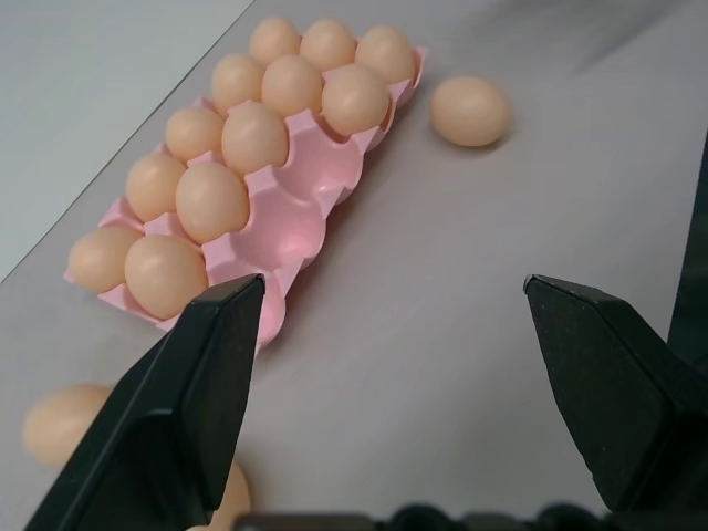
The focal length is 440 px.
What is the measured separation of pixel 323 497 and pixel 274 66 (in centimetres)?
23.3

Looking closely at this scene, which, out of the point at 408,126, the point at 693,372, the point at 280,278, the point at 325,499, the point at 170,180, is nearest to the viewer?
the point at 693,372

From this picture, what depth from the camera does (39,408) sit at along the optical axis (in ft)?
0.623

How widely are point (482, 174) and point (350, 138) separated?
77mm

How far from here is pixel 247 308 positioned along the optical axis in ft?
0.298

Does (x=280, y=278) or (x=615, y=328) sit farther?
(x=280, y=278)

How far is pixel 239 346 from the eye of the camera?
8.4 centimetres

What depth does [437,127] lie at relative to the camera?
255mm

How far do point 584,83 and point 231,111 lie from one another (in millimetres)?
211

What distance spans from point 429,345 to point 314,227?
0.278 ft

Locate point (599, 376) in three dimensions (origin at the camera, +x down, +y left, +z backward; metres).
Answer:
(0.019, -0.043, -0.075)

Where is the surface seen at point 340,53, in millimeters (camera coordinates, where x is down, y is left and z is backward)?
(-136, 9, -277)

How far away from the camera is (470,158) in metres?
0.254

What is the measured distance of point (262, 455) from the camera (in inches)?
7.67

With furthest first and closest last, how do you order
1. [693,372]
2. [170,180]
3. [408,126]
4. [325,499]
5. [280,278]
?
1. [408,126]
2. [170,180]
3. [280,278]
4. [325,499]
5. [693,372]

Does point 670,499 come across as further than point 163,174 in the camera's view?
No

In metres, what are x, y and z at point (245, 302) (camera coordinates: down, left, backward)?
(0.007, 0.022, -0.089)

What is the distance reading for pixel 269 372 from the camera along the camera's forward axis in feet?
0.707

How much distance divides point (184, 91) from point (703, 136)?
13.84 inches

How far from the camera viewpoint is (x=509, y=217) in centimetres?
22.9

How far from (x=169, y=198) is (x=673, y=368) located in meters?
0.234

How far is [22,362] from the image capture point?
246 millimetres

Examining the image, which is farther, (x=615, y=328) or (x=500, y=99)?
(x=500, y=99)
